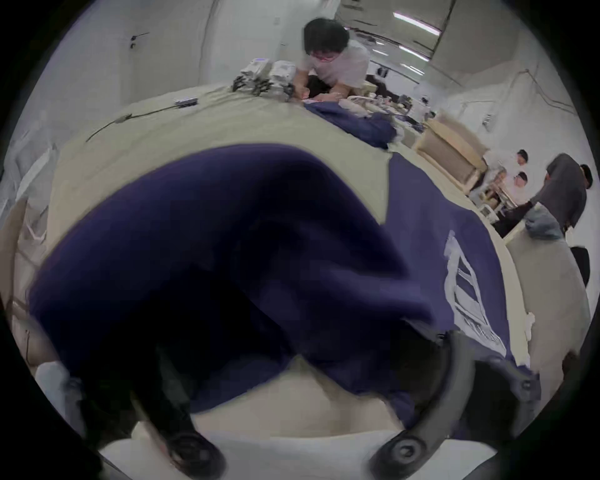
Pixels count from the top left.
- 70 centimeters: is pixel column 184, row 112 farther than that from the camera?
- no
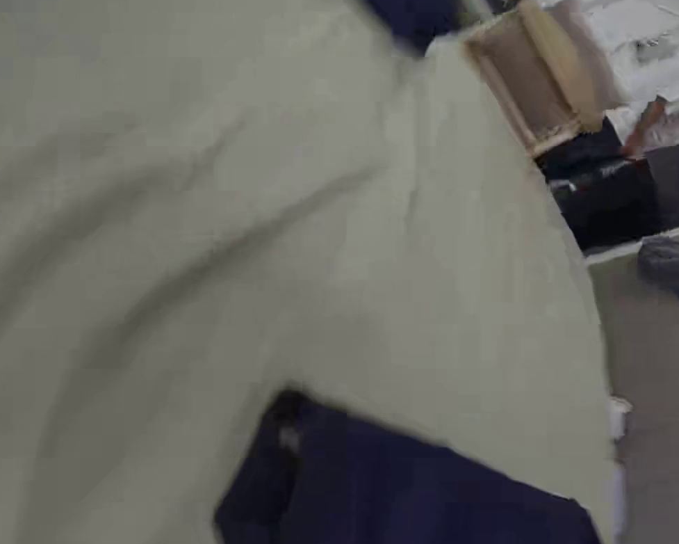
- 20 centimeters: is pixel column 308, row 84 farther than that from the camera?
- yes
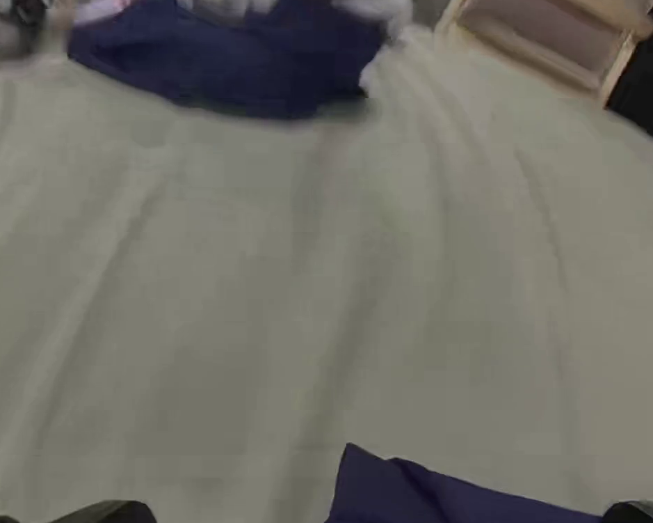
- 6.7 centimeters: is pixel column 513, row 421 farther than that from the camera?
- yes
